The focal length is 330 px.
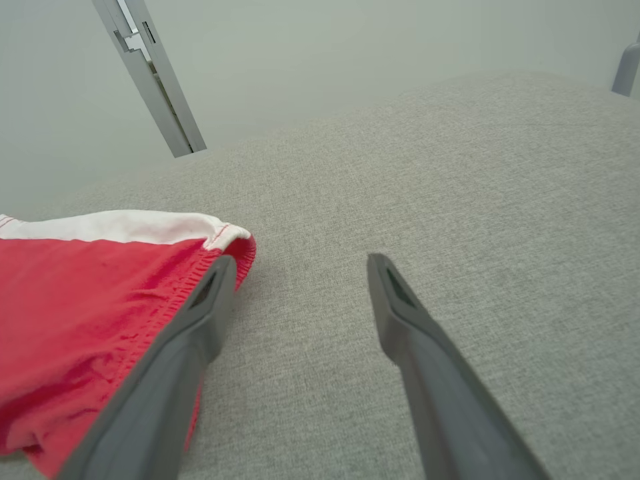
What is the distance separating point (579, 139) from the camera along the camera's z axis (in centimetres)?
26.1

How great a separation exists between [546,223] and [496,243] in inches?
1.34

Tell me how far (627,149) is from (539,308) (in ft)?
0.559

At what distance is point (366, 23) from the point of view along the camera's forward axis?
0.608m

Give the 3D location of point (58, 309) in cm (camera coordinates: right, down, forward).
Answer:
(-15.6, 4.1, 17.9)

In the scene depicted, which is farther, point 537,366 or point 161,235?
point 161,235

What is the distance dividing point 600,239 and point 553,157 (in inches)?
3.40

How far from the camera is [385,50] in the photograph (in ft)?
2.120

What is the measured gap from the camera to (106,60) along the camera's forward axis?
553 millimetres

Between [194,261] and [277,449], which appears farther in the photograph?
[194,261]

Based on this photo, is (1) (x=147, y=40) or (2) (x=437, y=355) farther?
(1) (x=147, y=40)

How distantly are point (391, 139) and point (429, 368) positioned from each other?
10.59 inches

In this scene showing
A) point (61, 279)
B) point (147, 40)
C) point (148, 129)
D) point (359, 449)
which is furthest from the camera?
point (148, 129)

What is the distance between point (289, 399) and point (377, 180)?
0.173 m

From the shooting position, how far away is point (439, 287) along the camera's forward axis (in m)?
0.180

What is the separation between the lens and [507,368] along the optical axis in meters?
0.147

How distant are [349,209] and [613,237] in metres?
0.147

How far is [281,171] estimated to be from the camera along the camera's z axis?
29.7 centimetres

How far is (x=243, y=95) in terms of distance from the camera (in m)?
0.644

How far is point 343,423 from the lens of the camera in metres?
0.141

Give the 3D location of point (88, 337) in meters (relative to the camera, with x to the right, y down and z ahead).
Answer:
(-0.113, 0.048, 0.149)

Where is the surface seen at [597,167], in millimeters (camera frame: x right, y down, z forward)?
(186, -49, 232)

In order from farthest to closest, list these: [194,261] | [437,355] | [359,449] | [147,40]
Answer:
[147,40]
[194,261]
[359,449]
[437,355]
